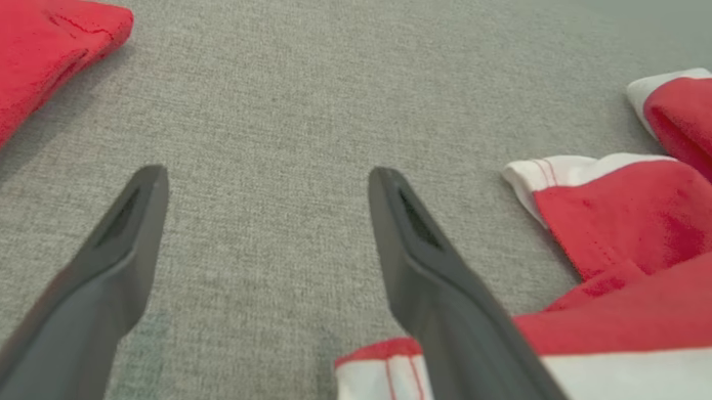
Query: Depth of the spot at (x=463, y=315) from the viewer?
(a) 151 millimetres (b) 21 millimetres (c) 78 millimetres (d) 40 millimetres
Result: c
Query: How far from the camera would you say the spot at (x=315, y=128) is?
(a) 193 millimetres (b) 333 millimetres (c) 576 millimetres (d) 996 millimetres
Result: a
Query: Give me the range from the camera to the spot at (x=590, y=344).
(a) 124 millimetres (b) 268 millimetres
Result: a
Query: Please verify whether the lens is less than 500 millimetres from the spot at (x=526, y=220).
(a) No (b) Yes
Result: b
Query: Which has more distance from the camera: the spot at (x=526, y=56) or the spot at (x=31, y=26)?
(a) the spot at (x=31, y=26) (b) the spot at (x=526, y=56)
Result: b
